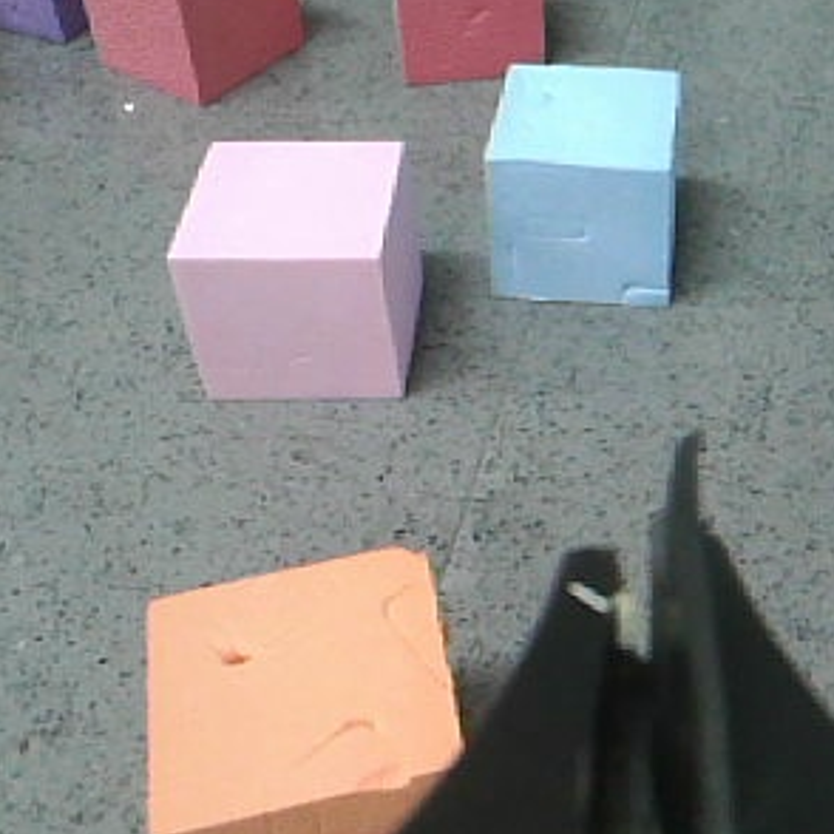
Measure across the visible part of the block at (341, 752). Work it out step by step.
True span ≈ 6.2 cm
Edge pixels: (149, 792), (458, 728)
Span in pixels = √((458 − 149)² + (792 − 728)²) = 316 px
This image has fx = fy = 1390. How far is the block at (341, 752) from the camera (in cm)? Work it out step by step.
Distance = focal length × true span ÷ span in pixels = 1390 × 6.2 ÷ 316 = 27.3 cm
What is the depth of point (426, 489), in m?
0.420
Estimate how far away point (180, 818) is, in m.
0.278
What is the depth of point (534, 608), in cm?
38.7
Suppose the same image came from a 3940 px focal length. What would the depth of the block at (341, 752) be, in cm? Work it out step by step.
Distance = focal length × true span ÷ span in pixels = 3940 × 6.2 ÷ 316 = 77.3 cm
